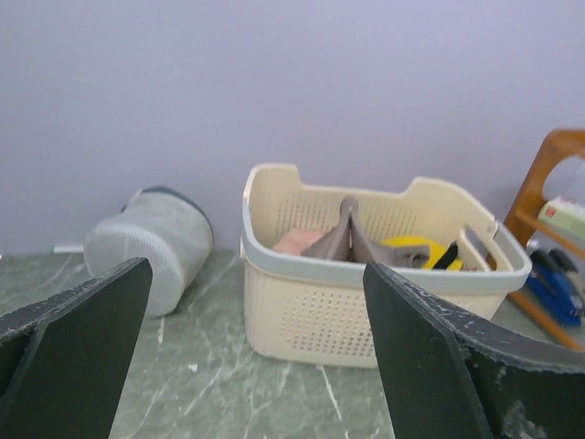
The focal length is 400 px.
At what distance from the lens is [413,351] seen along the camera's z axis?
0.323ft

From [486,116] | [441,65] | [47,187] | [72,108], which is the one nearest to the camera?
[72,108]

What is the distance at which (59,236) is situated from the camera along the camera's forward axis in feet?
2.255

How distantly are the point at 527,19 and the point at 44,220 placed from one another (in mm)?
899

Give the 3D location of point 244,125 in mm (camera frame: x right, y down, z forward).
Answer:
(-82, -158, 665)

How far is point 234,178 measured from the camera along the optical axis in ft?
2.336

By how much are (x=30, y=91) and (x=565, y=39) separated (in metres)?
0.893

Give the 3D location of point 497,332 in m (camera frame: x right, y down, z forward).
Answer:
(0.043, 0.024, 0.085)

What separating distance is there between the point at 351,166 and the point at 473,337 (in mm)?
690

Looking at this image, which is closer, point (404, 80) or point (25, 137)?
point (25, 137)

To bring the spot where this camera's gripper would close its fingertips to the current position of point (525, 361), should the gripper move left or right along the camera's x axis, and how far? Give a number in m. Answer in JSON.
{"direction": "right", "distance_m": 0.049}

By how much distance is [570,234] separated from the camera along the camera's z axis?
67.8 cm

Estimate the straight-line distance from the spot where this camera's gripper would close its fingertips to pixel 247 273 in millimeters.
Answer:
363

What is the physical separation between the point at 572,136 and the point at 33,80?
2.760 ft

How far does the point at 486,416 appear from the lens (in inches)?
2.63

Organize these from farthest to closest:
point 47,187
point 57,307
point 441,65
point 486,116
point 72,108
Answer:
1. point 486,116
2. point 441,65
3. point 47,187
4. point 72,108
5. point 57,307

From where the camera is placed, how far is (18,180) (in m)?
0.622

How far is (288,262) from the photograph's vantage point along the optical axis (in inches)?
17.64

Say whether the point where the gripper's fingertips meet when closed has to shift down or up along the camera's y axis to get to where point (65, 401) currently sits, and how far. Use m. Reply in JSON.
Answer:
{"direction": "down", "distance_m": 0.024}

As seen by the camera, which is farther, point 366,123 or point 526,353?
point 366,123

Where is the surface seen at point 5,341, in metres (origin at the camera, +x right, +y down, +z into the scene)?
(-0.053, 0.023, 0.069)

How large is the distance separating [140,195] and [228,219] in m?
0.181

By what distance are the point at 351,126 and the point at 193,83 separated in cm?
28.3

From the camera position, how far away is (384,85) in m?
0.685

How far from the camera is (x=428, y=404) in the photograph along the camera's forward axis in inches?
3.52

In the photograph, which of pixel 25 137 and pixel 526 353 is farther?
pixel 25 137

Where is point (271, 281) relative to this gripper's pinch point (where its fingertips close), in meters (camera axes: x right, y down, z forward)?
(-0.011, 0.056, 0.324)
